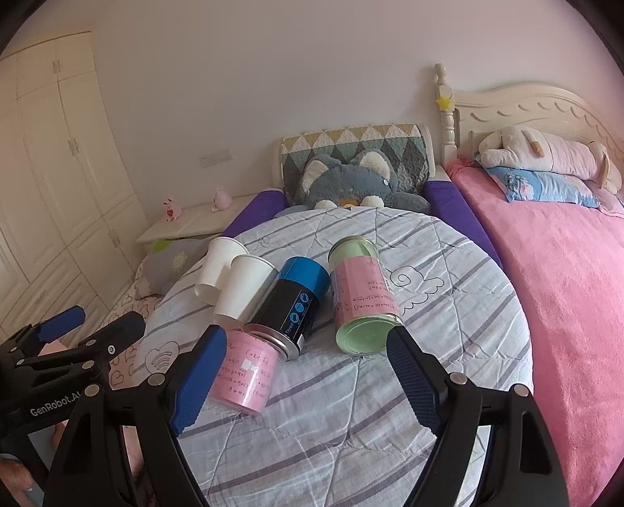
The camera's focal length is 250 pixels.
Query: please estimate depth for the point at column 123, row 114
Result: 124.3 centimeters
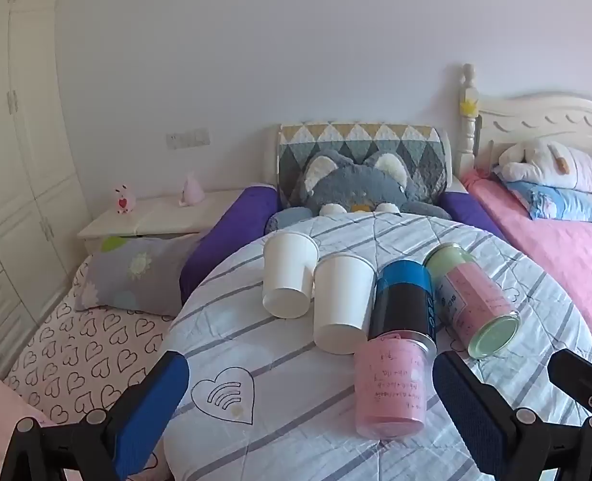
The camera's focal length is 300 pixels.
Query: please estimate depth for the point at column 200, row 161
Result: 140.8 centimeters
